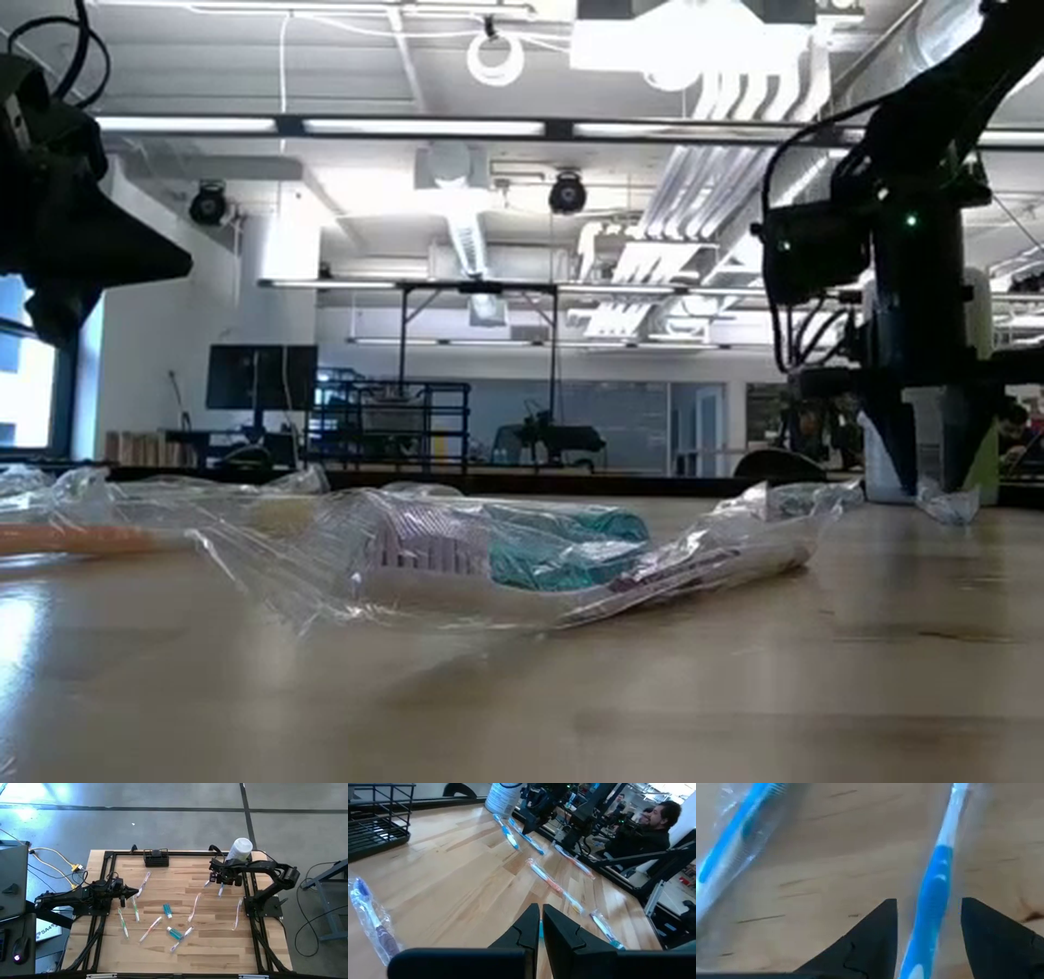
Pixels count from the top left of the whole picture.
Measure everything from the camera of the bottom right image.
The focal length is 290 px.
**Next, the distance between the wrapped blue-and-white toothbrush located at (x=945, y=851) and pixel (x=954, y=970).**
5.7 centimetres

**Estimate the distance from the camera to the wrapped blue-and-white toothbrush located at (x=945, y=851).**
12.2 centimetres

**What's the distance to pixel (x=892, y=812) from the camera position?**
11.9 centimetres

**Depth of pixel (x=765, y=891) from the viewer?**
13.0 centimetres

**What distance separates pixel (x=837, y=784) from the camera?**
11.7 centimetres

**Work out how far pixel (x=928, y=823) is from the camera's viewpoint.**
11.9 centimetres

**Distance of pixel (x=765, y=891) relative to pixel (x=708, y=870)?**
2.3 centimetres

